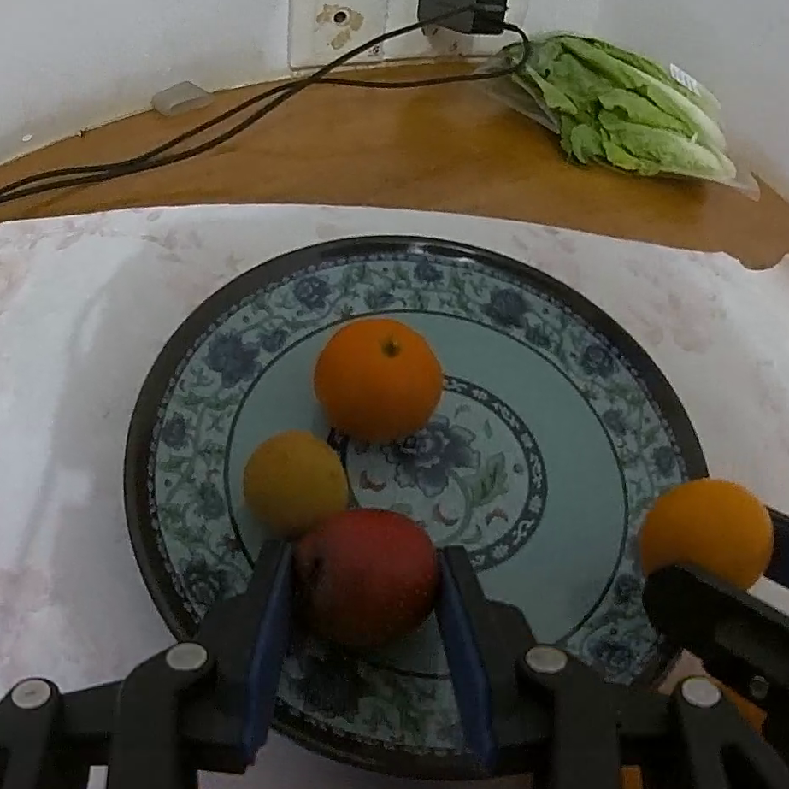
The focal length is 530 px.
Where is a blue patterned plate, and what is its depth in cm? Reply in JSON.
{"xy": [559, 432], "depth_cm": 16.3}
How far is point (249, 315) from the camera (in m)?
0.166
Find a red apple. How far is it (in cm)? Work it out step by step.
Pixel: (364, 567)
Edge pixels: (296, 578), (438, 578)
Apparent size = 438 - 296 = 142 px
Actual size: about 3.0 cm
Depth = focal length * actual size / apparent size = 530 * 3.0 / 142 = 11.2 cm
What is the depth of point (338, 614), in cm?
10.3
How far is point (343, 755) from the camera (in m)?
0.093
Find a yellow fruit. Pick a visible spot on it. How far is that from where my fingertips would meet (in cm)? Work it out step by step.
Where the fingertips would meet: pixel (358, 560), depth: about 13.1 cm
Yellow fruit: pixel (293, 474), depth: about 12.0 cm
Forward = object depth - fingertip depth = 12.0 - 13.1 = -1.1 cm
Right of the fingertips: about -1.5 cm
Down from the fingertips: about -2.3 cm
Straight-line distance = sqrt(forward^2 + right^2 + down^2) = sqrt((-1.1)^2 + (-1.5)^2 + (-2.3)^2) = 3.0 cm
